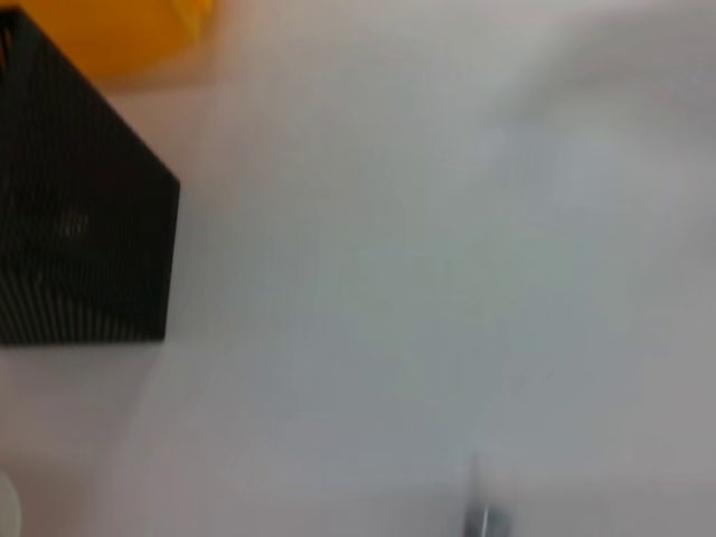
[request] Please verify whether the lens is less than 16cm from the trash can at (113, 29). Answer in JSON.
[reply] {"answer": false}
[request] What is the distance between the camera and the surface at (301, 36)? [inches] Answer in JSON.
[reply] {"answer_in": 13.3}
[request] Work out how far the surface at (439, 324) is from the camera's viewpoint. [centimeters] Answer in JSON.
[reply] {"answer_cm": 26.6}
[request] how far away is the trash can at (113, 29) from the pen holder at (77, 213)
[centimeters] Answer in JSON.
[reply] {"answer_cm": 12.8}
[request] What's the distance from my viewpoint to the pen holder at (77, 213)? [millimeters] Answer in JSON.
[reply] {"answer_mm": 235}
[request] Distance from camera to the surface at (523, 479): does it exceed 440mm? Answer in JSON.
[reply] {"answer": false}
